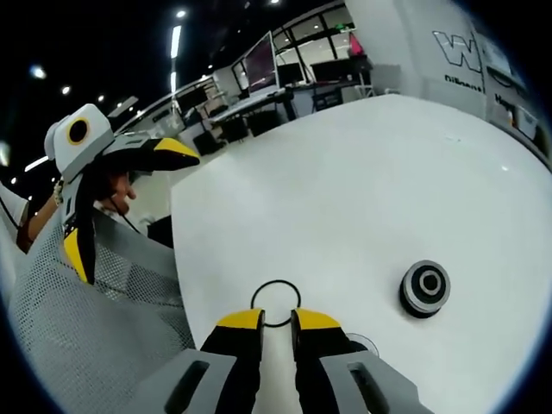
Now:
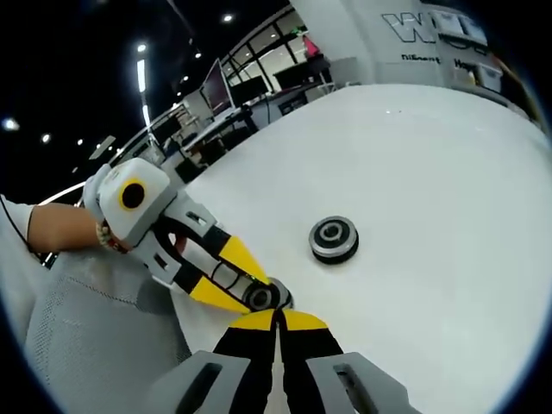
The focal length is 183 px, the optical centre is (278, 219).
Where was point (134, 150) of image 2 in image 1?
[154, 114]
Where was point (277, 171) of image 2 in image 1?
[336, 172]
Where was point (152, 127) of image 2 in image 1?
[177, 94]
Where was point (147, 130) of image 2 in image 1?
[172, 97]
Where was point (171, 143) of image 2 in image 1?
[193, 113]
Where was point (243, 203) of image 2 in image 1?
[294, 204]
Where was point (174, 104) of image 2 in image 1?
[203, 76]
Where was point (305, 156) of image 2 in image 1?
[370, 163]
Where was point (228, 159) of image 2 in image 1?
[265, 141]
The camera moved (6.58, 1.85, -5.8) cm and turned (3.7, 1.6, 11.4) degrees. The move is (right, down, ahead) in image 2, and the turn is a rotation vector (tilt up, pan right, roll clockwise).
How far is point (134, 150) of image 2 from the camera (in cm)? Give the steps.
Match in image 1: (154, 114)
Lens distortion: too large to triangulate
Depth ≈ 386.4 cm
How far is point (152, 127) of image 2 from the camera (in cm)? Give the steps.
Match in image 1: (177, 94)
Lens distortion: too large to triangulate
Depth ≈ 389.2 cm
